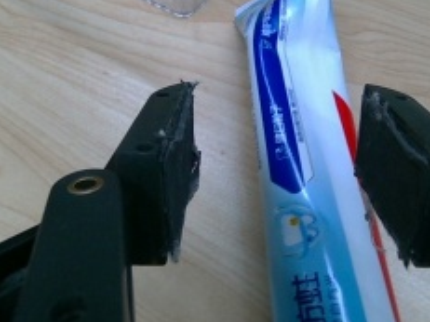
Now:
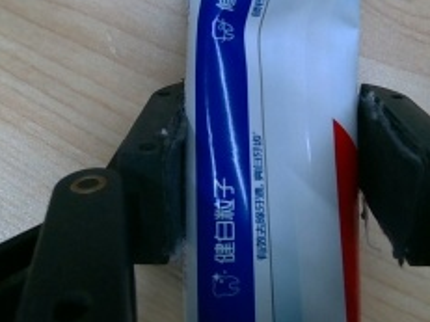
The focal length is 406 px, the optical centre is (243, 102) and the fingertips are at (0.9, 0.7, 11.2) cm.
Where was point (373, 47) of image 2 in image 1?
[361, 78]
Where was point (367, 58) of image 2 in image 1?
[358, 84]
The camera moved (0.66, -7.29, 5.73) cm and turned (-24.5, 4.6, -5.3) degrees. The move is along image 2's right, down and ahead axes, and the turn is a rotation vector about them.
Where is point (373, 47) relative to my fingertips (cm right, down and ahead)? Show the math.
Match in image 1: (361, 78)
Lens distortion: small
Without the rotation = (361, 78) rotated by (24.5, -4.6, 5.3) degrees = (348, -98)
Shift in y = -98 - 47 = -145 px
Pixels from centre = -98 - 102 = -200 px
Depth = (focal length * move down - pixels from centre * move ahead) / shift = (406 * (-7.29) - (-200) * 5.73) / (-145) = (-2959.74 - (-1146)) / (-145) = -1813.74 / (-145) = 12.5 cm
Right of the camera = (x - centre x) * depth / focal length = (373 - 243) * 12.5 / 406 = 4.0 cm
Down from the camera = (y - centre y) * depth / focal length = (47 - 102) * 12.5 / 406 = -1.7 cm
From the fingertips = (right, down, depth) - fingertips = (4.0, -1.7, 12.5) - (0.9, 0.7, 11.2) = (3.1, -2.4, 1.3) cm
If I closed now, would that point be between the fingertips? no
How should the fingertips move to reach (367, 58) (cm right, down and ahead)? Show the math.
Match in image 1: (358, 84)
Lens distortion: small
Without the rotation = (358, 84) rotated by (24.5, -4.6, 5.3) degrees = (344, -92)
Shift in y = -92 - 58 = -150 px
Pixels from centre = -92 - 102 = -194 px
Depth = (focal length * move down - pixels from centre * move ahead) / shift = (406 * (-7.29) - (-194) * 5.73) / (-150) = (-2959.74 - (-1111.62)) / (-150) = -1848.12 / (-150) = 12.3 cm
Right of the camera = (x - centre x) * depth / focal length = (367 - 243) * 12.3 / 406 = 3.8 cm
Down from the camera = (y - centre y) * depth / focal length = (58 - 102) * 12.3 / 406 = -1.3 cm
From the fingertips = (right, down, depth) - fingertips = (3.8, -1.3, 12.3) - (0.9, 0.7, 11.2) = (2.9, -2.0, 1.1) cm
If I closed now, would that point be between the fingertips? no
